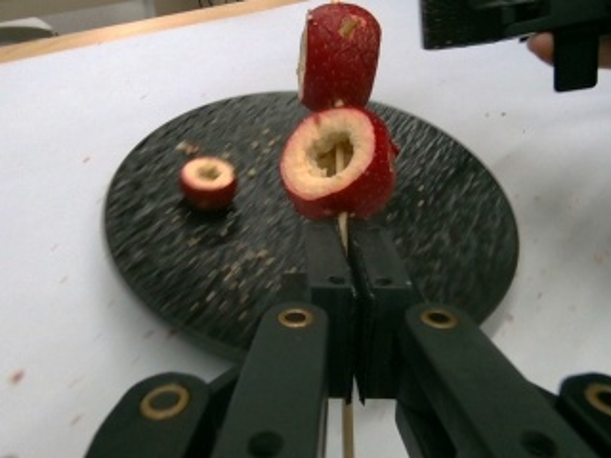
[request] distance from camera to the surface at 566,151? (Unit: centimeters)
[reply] 30.5 cm or so.
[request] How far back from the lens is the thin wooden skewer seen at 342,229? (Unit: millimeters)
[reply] 96 mm, roughly.
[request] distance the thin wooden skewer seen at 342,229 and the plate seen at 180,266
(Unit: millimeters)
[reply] Roughly 109 mm.
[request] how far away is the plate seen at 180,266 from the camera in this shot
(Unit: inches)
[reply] About 7.2 in.
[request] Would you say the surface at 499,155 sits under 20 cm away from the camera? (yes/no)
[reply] No.
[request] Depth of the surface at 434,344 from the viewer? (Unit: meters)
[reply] The depth is 0.063 m.
